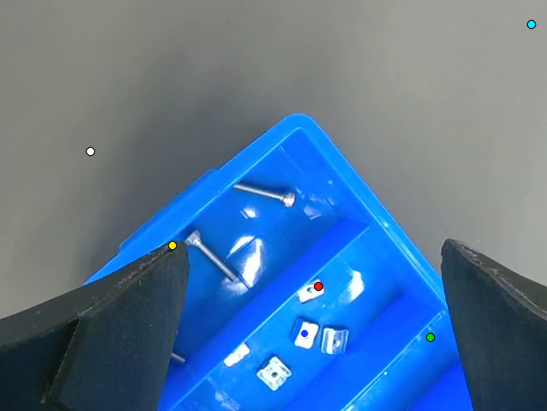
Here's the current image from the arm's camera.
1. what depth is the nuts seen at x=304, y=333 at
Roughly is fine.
35 centimeters.
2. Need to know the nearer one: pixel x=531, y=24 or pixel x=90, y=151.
Pixel x=90, y=151.
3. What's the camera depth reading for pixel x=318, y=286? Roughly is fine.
35 centimeters.
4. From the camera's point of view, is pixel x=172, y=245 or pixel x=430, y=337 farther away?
Pixel x=430, y=337.
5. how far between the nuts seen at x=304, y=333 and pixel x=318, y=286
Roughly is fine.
4 centimeters.
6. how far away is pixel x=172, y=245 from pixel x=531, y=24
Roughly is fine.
39 centimeters.
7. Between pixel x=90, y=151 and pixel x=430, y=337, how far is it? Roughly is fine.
31 centimeters.
